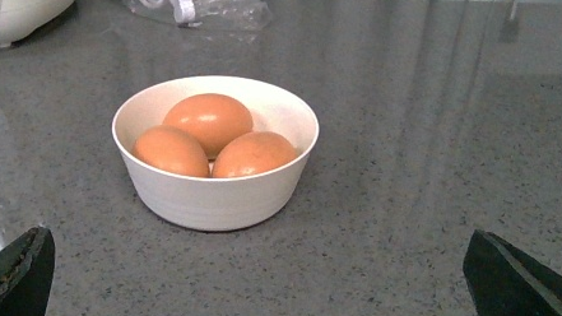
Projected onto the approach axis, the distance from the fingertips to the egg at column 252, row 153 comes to 15.2 centimeters.
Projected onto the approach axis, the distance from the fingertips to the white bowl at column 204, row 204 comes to 13.1 centimeters.
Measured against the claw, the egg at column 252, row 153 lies right.
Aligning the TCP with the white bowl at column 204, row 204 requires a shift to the left.
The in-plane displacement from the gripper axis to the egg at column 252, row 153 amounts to 1.4 centimeters to the right and 7.6 centimeters down.
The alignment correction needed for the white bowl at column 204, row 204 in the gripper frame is 1.1 centimeters to the left and 9.3 centimeters down.
